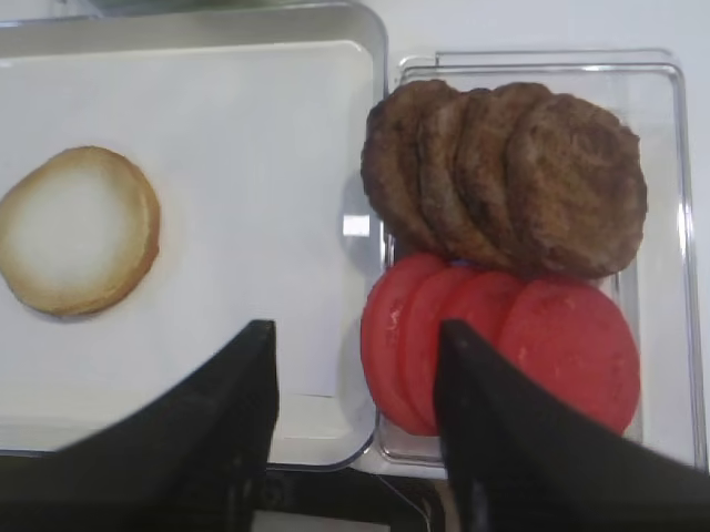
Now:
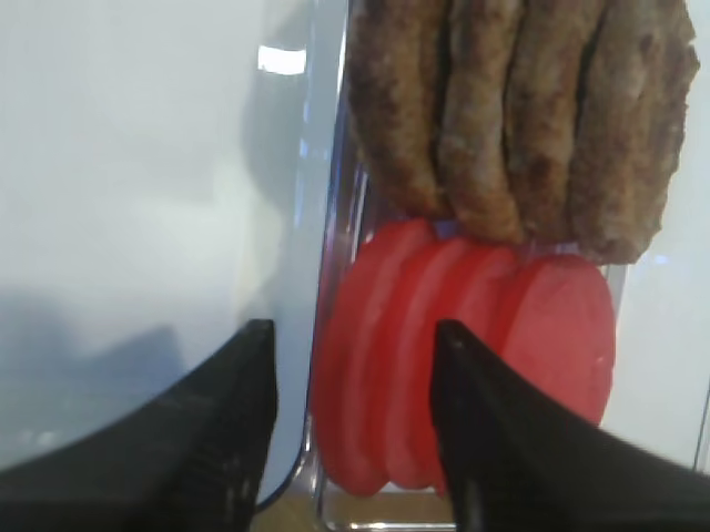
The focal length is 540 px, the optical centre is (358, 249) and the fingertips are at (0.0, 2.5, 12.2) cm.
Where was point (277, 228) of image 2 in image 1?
[361, 284]
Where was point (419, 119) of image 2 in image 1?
[404, 192]
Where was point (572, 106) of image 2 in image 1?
[497, 172]
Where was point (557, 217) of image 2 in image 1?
[515, 241]
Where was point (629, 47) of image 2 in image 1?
[525, 134]
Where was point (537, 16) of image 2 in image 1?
[466, 130]
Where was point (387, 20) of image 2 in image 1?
[375, 148]
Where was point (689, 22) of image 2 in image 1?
[608, 114]
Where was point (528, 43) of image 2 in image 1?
[463, 145]
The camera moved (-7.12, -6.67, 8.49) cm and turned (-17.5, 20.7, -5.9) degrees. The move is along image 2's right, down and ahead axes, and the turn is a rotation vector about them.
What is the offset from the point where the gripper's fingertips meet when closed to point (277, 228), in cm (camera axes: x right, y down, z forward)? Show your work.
Same point in image 1: (361, 284)
Lens distortion: small
With the camera's turn undone = (361, 284) rotated by (17.5, -20.7, 5.9) degrees = (158, 101)
Disparity in y = 101 - 228 = -127 px
Pixels from centre = 101 - 249 = -148 px
Depth = (focal length * move down - pixels from centre * move ahead) / disparity = (540 * (-6.67) - (-148) * 8.49) / (-127) = (-3601.8 - (-1256.52)) / (-127) = -2345.28 / (-127) = 18.5 cm
Right of the camera = (x - centre x) * depth / focal length = (277 - 358) * 18.5 / 540 = -2.8 cm
Down from the camera = (y - centre y) * depth / focal length = (228 - 249) * 18.5 / 540 = -0.7 cm
From the fingertips = (right, down, depth) - fingertips = (-2.8, -0.7, 18.5) - (0.0, 2.5, 12.2) = (-2.8, -3.2, 6.3) cm
Would closing now pinch that exact spot? no
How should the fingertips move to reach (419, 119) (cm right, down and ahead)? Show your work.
Same point in image 1: (404, 192)
Lens distortion: small
With the camera's turn undone = (404, 192) rotated by (17.5, -20.7, 5.9) degrees = (215, 2)
Disparity in x = 215 - 419 = -204 px
Pixels from centre = 215 - 358 = -143 px
Depth = (focal length * move right - pixels from centre * move ahead) / disparity = (540 * (-7.12) - (-143) * 8.49) / (-204) = (-3844.8 - (-1214.07)) / (-204) = -2630.73 / (-204) = 12.9 cm
Right of the camera = (x - centre x) * depth / focal length = (419 - 358) * 12.9 / 540 = 1.5 cm
Down from the camera = (y - centre y) * depth / focal length = (119 - 249) * 12.9 / 540 = -3.1 cm
From the fingertips = (right, down, depth) - fingertips = (1.5, -3.1, 12.9) - (0.0, 2.5, 12.2) = (1.5, -5.6, 0.7) cm
Would closing now pinch that exact spot? no
